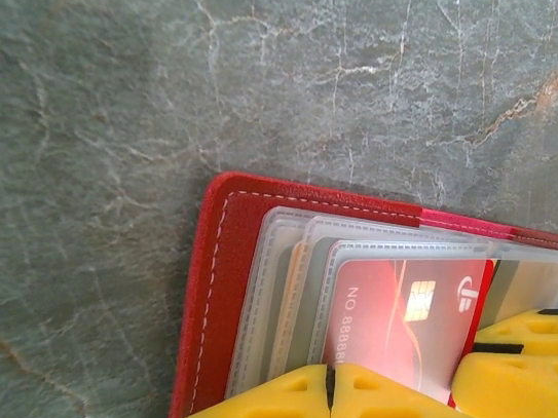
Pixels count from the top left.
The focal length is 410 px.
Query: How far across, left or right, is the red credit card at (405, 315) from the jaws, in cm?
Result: 2.0 cm to the right
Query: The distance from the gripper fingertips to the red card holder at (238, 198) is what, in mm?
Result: 48 mm
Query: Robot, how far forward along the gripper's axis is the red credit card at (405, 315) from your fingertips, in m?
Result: 0.016 m
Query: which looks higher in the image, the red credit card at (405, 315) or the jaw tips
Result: the red credit card at (405, 315)
